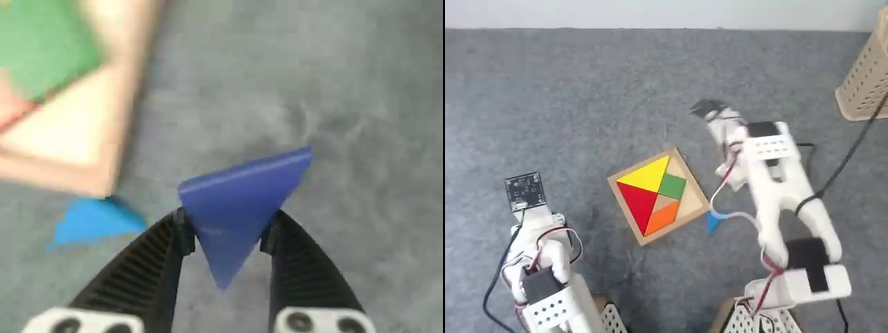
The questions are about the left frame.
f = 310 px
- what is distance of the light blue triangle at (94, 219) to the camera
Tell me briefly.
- The depth is 15.4 centimetres.
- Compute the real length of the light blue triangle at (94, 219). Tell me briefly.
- Probably 4.0 centimetres.
